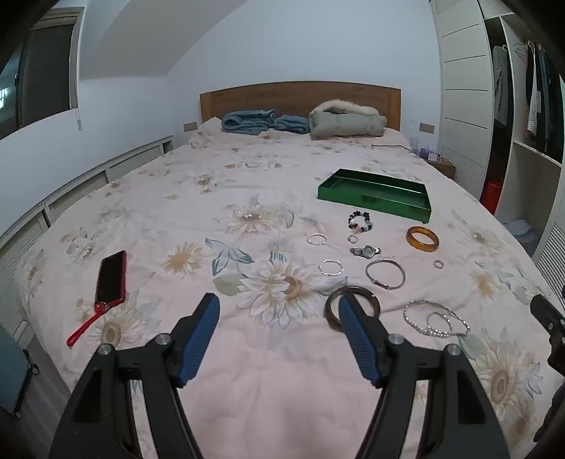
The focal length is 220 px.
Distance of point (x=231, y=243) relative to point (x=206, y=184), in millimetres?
roughly 403 millimetres

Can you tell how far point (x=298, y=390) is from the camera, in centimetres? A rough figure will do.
roughly 19 centimetres

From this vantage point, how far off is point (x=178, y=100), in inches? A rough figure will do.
roughly 70 inches

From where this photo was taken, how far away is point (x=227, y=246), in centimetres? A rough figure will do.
roughly 39 centimetres

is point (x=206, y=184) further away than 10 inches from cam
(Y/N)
Y

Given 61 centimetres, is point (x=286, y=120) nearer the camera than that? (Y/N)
N

